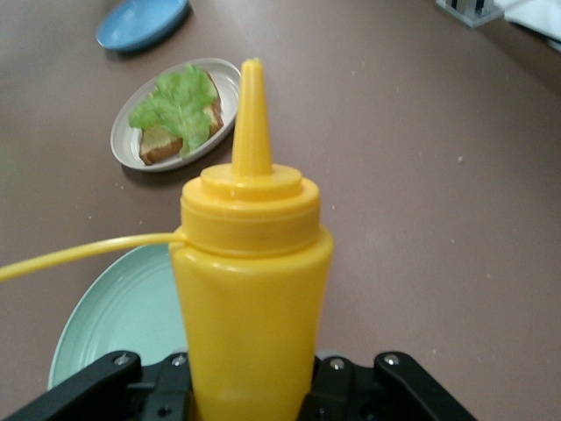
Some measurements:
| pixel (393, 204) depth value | 31.0 cm. |
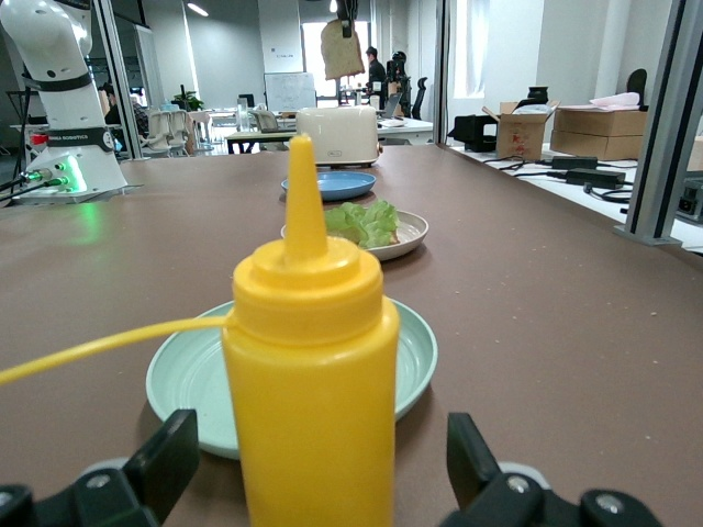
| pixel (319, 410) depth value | 9.6 cm. |
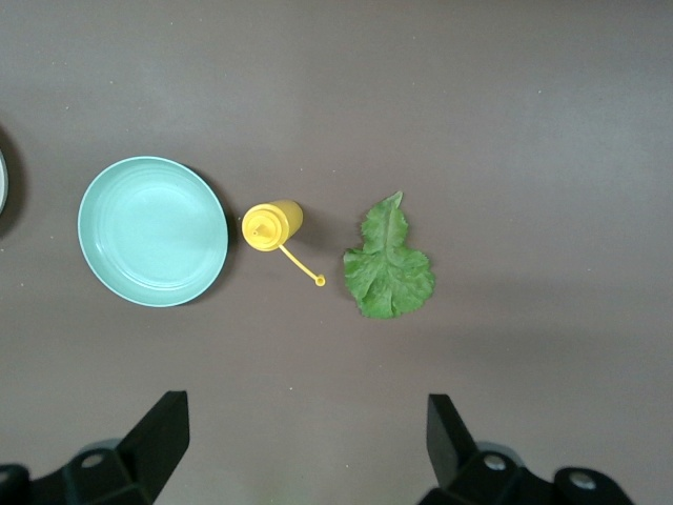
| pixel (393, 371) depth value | 58.3 cm. |
